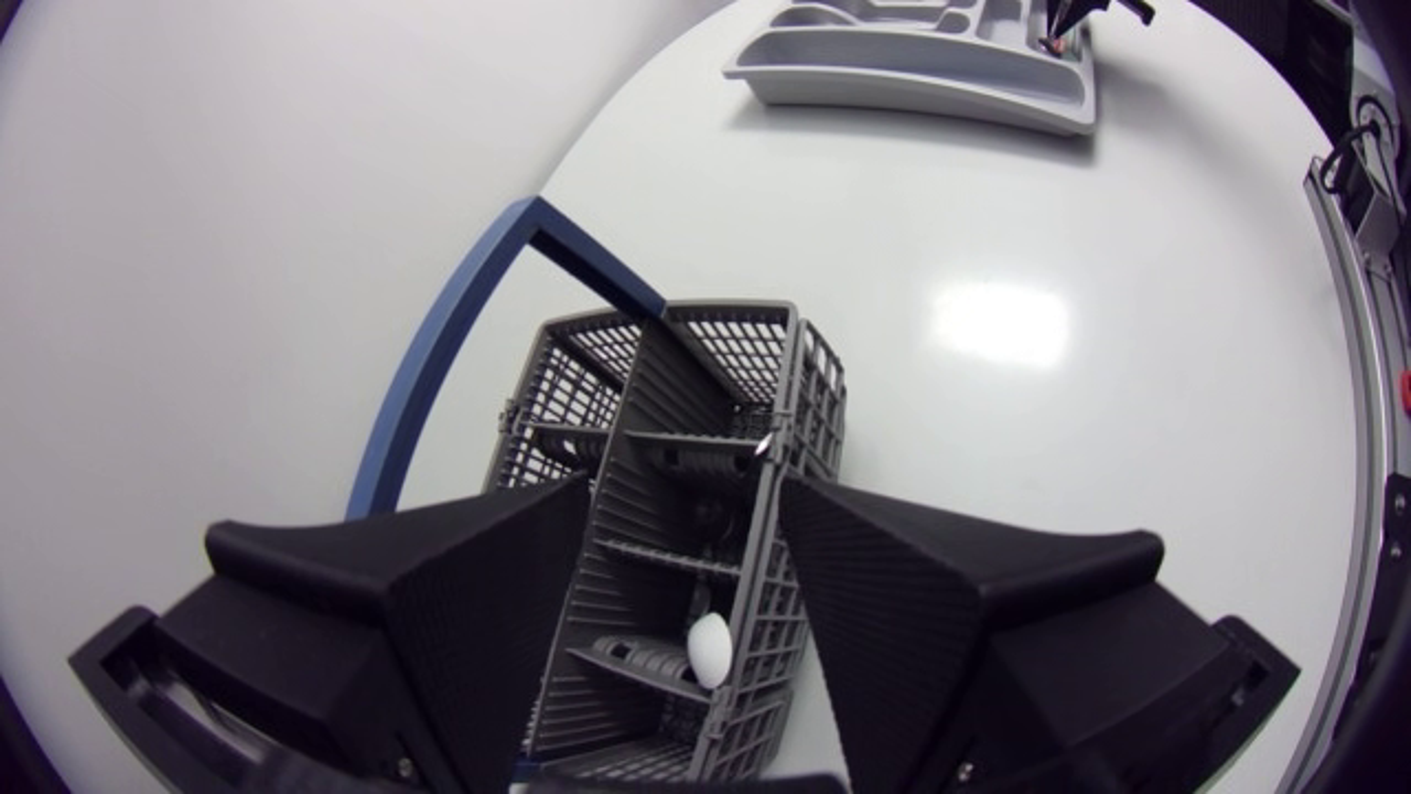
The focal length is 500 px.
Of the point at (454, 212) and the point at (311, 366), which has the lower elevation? The point at (454, 212)
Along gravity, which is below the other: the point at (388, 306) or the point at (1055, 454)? The point at (1055, 454)
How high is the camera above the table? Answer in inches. 11.0 inches
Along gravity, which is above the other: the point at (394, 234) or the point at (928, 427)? The point at (394, 234)
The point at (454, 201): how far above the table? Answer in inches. 3.3 inches
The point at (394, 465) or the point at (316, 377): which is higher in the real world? The point at (394, 465)
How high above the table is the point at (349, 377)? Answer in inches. 3.3 inches
